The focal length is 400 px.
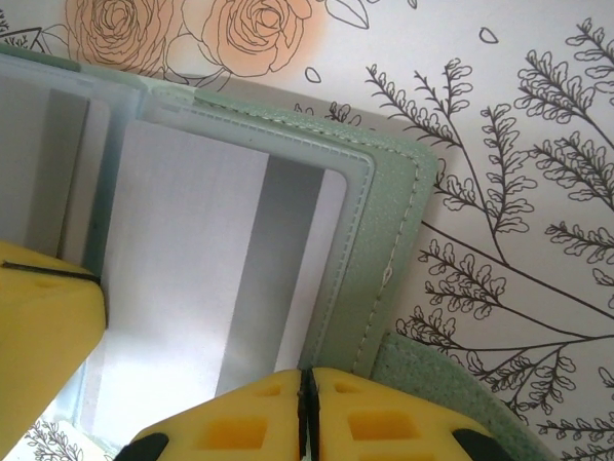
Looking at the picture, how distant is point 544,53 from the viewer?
0.079 metres

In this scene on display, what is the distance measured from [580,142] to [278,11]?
7.2cm

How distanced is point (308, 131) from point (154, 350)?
6.7 centimetres

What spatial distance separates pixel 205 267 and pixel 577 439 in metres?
0.087

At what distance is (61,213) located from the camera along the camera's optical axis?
0.106 m

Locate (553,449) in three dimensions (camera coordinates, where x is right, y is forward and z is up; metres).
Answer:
(0.051, 0.082, -0.045)

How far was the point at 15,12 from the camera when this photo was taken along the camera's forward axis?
120mm

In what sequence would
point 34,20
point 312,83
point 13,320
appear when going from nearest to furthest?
1. point 13,320
2. point 312,83
3. point 34,20

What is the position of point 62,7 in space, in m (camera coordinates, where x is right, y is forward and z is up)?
(-0.071, 0.115, 0.065)

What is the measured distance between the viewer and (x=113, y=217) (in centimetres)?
10.1

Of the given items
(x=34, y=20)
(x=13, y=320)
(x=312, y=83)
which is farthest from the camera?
(x=34, y=20)

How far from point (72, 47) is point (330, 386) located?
0.381 feet

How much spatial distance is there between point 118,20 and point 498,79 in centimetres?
9.9

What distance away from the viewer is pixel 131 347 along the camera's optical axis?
10.3 cm

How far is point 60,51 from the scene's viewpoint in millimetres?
115

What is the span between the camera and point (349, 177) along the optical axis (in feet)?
0.286

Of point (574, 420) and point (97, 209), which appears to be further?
point (97, 209)

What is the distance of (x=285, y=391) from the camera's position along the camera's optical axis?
0.077 m

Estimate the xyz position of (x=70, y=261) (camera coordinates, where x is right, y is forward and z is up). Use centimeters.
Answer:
(-6.4, 10.7, -0.8)

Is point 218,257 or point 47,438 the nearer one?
point 218,257

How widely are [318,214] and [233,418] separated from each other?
0.145 ft

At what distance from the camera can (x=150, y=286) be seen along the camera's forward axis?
0.100m
